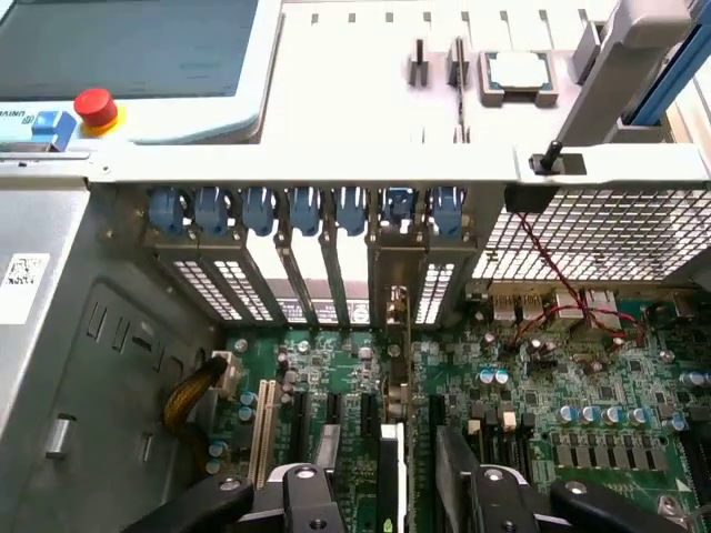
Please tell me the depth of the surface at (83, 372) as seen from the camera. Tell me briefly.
Roughly 163 millimeters from the viewpoint.

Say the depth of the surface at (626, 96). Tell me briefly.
Around 272 millimeters.

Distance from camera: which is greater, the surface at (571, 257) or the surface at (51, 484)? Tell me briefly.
That's the surface at (571, 257).

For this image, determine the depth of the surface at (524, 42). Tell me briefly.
Roughly 438 millimeters from the viewpoint.

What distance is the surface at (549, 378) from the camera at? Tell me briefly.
I'd estimate 269 millimeters.

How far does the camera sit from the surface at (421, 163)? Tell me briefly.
About 158 millimeters from the camera.

